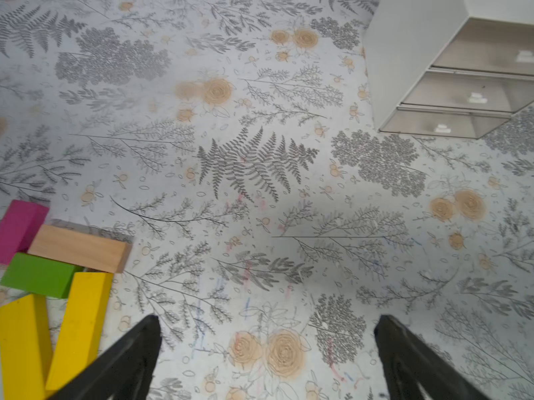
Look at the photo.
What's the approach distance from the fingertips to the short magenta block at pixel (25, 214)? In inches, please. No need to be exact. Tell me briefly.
Roughly 6 inches.
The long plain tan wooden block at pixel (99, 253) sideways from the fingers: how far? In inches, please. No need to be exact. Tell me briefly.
Probably 7 inches to the left.
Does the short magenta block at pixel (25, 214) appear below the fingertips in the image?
No.
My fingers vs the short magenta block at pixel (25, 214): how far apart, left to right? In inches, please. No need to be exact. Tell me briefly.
Around 10 inches to the left.
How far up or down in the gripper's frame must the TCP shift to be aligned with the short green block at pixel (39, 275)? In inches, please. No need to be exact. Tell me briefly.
It's 3 inches down.
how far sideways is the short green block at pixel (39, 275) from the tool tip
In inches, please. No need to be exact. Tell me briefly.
About 9 inches to the left.
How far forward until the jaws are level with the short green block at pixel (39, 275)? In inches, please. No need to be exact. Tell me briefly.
Roughly 4 inches.
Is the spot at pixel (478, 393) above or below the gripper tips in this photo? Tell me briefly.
The spot at pixel (478, 393) appears below the gripper tips in the photo.
